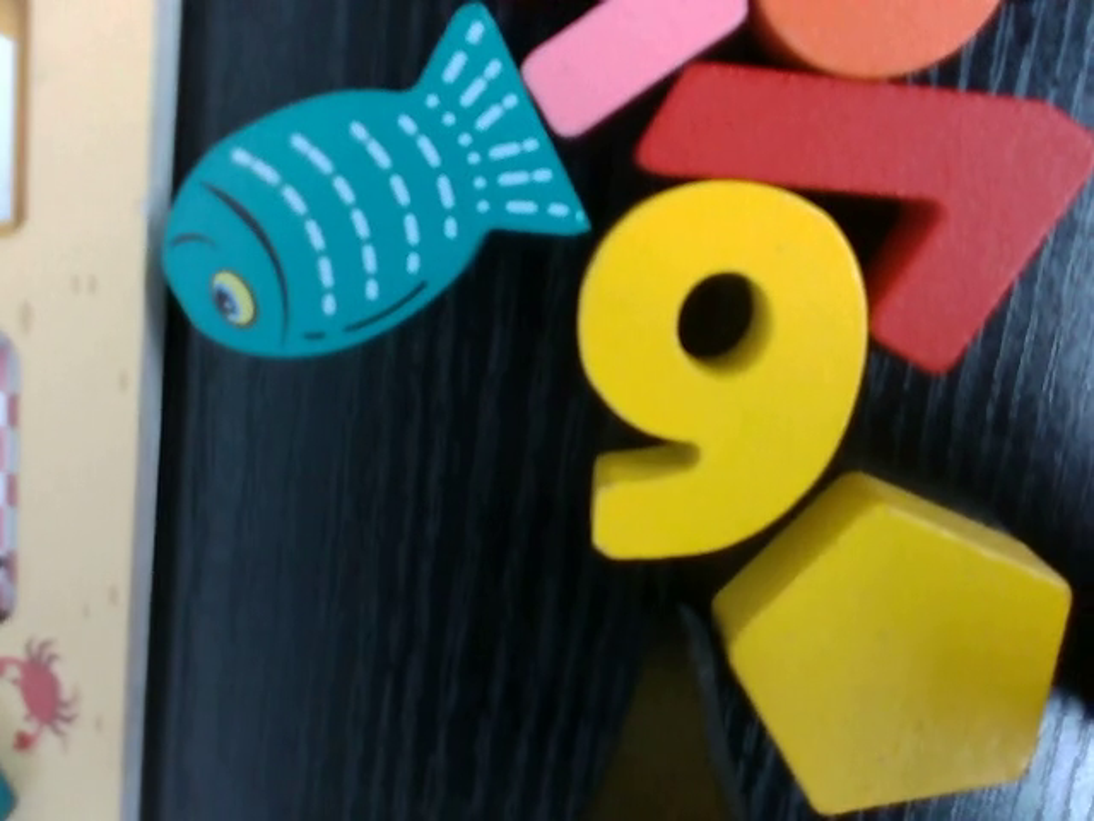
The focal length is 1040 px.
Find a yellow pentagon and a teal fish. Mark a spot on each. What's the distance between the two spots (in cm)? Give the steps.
Yellow pentagon: at (889, 661), depth ≈ 10.7 cm
Teal fish: at (341, 223), depth ≈ 9.8 cm
Offset across the image ≈ 6.9 cm
Depth offset = 10.7 - 9.8 = 0.9 cm
Straight-line distance = sqrt(offset across the image^2 + depth offset^2) = sqrt(6.9^2 + 0.9^2) = 7.0 cm
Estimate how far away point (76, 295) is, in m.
0.107
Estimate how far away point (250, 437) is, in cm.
11.5
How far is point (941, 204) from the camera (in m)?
0.096
